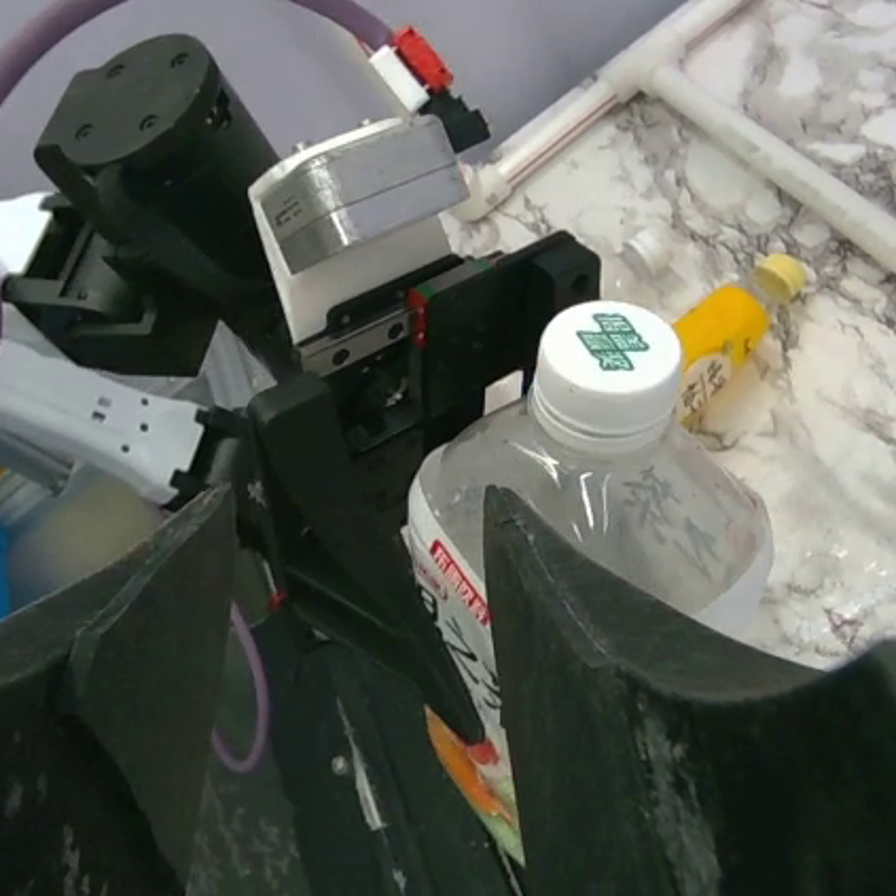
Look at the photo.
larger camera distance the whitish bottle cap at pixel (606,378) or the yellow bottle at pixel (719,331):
yellow bottle
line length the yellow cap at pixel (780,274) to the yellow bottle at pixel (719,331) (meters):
0.068
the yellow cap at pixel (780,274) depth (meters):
0.531
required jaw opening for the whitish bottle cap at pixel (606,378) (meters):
0.029
